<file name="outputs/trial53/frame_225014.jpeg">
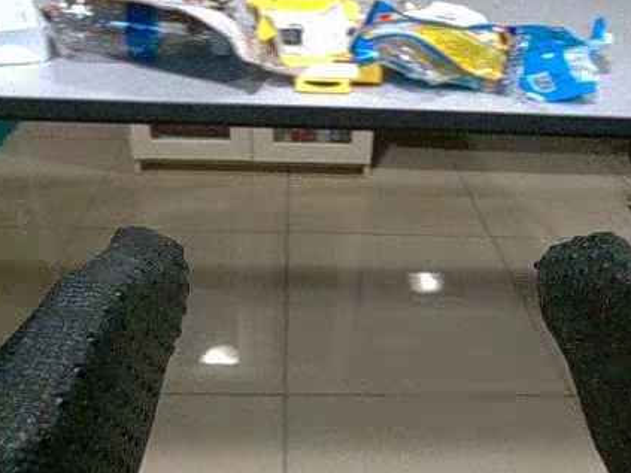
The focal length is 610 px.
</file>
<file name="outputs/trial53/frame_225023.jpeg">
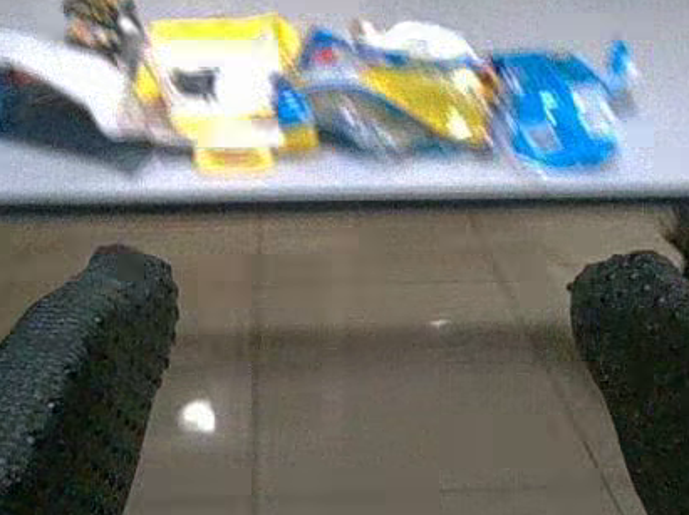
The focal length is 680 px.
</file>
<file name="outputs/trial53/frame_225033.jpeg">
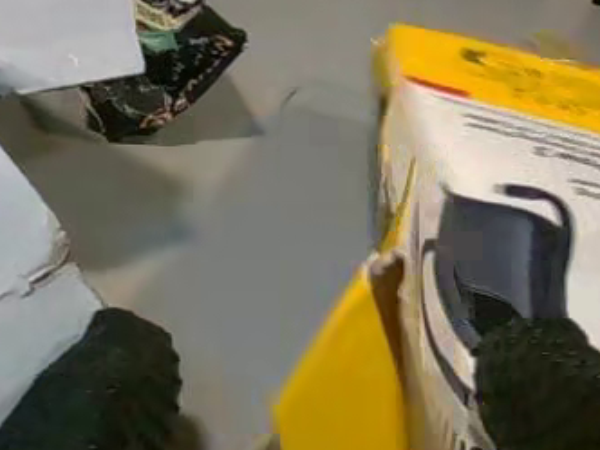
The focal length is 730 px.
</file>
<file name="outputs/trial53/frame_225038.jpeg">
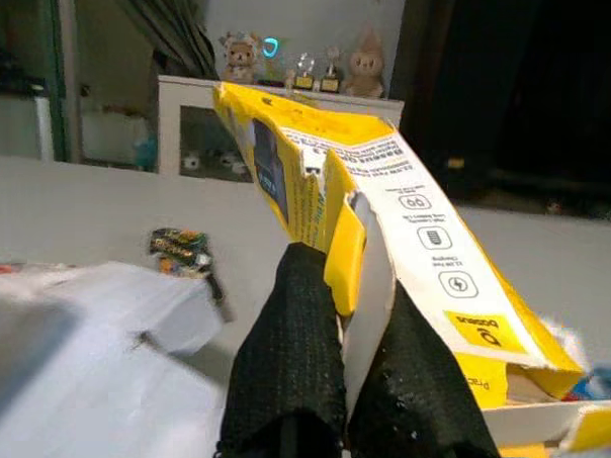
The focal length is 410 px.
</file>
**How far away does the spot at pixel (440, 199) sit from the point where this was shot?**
159 mm

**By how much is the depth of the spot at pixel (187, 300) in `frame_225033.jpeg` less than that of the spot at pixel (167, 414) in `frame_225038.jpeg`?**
42 mm

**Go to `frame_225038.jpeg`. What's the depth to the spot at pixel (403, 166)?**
172 mm

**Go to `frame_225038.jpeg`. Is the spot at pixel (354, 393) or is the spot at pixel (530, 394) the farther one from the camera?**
the spot at pixel (530, 394)

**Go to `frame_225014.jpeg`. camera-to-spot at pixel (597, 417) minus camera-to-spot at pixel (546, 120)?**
-386 mm

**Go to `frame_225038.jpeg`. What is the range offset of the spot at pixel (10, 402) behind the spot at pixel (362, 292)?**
113 mm

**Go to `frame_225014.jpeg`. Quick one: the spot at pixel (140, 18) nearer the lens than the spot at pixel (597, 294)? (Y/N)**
N

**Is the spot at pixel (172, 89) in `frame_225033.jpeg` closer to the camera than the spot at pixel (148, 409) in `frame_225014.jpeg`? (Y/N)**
N

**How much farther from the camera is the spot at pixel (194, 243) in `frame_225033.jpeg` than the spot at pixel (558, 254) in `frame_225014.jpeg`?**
57 mm

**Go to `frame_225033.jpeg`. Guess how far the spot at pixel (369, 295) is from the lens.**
100 mm

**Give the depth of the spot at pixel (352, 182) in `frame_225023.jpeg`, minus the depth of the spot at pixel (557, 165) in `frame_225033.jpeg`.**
220 mm

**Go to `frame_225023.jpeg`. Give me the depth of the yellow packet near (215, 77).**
487 mm

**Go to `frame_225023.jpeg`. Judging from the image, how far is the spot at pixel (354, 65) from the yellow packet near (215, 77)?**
118 mm

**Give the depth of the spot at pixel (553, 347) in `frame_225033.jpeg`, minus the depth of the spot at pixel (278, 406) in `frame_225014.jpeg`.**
-971 mm

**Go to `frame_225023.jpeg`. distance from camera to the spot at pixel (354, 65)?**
427 mm

